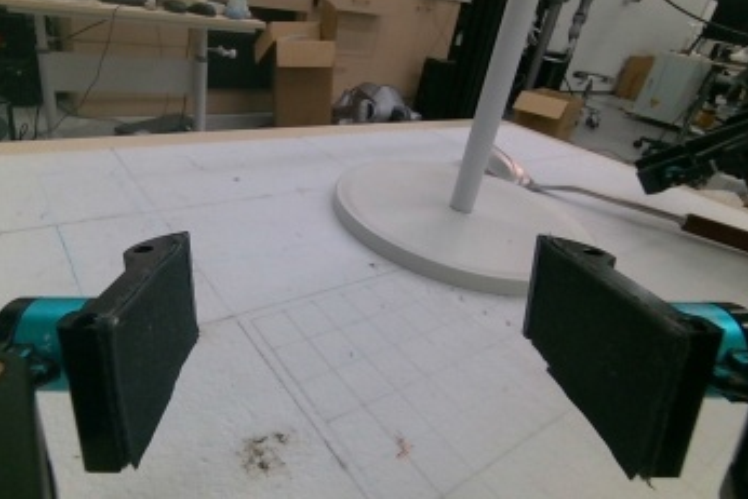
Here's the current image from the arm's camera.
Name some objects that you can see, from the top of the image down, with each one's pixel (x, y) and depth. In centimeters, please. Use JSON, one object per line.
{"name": "cardboard box", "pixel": [301, 52], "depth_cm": 229.0}
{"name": "cardboard box", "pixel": [636, 70], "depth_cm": 460.2}
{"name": "black computer tower", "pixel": [433, 98], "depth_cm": 325.6}
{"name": "cardboard box", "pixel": [548, 111], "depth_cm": 296.9}
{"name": "white round stand", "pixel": [403, 212], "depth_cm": 36.3}

